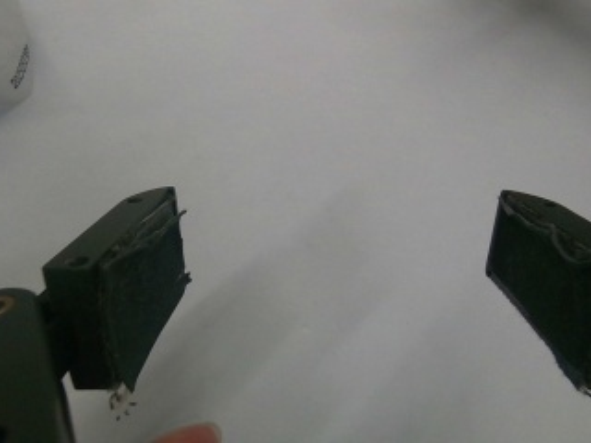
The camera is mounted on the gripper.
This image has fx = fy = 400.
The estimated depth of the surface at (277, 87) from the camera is 19 centimeters.
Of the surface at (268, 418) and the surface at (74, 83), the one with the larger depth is the surface at (74, 83).
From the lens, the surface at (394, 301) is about 15 centimeters away.
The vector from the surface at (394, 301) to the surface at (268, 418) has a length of 6 centimeters.
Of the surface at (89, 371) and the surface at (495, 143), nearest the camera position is the surface at (89, 371).
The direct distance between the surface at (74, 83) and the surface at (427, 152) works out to 16 centimeters.
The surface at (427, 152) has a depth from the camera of 19 centimeters.
